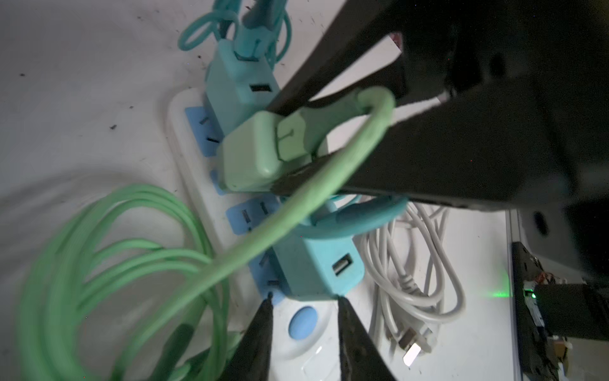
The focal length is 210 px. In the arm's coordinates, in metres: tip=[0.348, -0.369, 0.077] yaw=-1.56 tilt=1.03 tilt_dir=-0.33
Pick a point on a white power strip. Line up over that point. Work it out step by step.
White power strip: pixel (184, 154)
Spot straight below the gripper: (259, 306)
Offset right in the picture ≈ -0.063 m
Offset up in the picture ≈ 0.079 m
Picture right, in the arm's axes = (cos(yaw), sin(yaw)) = (cos(-1.56), sin(-1.56)) = (0.011, -1.000)
Picture up, in the arm's axes = (-sin(yaw), cos(yaw)) = (1.000, 0.011)
Move = offset right × picture right + offset up × picture up = -0.063 × (0.011, -1.000) + 0.079 × (1.000, 0.011) = (0.078, 0.064) m
Target = tip + move = (0.348, -0.369) + (0.078, 0.064) = (0.426, -0.305) m
Length of the move = √(0.078² + 0.064²) = 0.101 m
Lined up to begin with (within 0.02 m)? 0.101 ≥ 0.02, so no
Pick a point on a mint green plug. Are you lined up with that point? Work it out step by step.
Mint green plug: pixel (251, 154)
Spot straight below the gripper: (259, 306)
Offset right in the picture ≈ -0.034 m
Offset up in the picture ≈ 0.054 m
Picture right, in the arm's axes = (cos(yaw), sin(yaw)) = (cos(-1.56), sin(-1.56)) = (0.011, -1.000)
Picture up, in the arm's axes = (-sin(yaw), cos(yaw)) = (1.000, 0.011)
Move = offset right × picture right + offset up × picture up = -0.034 × (0.011, -1.000) + 0.054 × (1.000, 0.011) = (0.054, 0.035) m
Target = tip + move = (0.348, -0.369) + (0.054, 0.035) = (0.402, -0.334) m
Length of the move = √(0.054² + 0.035²) = 0.064 m
Lined up (within 0.02 m)? 0.064 ≥ 0.02, so no
